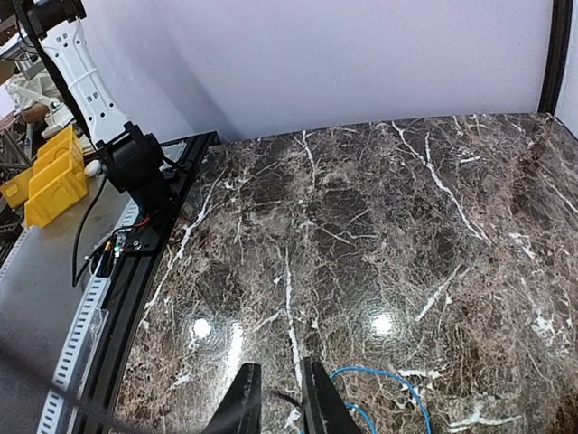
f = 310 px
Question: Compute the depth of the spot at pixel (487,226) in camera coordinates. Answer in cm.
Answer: 31.7 centimetres

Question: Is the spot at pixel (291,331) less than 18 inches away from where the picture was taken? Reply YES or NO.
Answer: YES

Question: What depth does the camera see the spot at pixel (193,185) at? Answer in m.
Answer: 0.511 metres

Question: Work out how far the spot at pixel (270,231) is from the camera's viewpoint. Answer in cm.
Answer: 39.9 centimetres

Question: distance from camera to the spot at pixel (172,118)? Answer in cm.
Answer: 60.8 centimetres

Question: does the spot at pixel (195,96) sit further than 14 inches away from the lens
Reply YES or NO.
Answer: YES

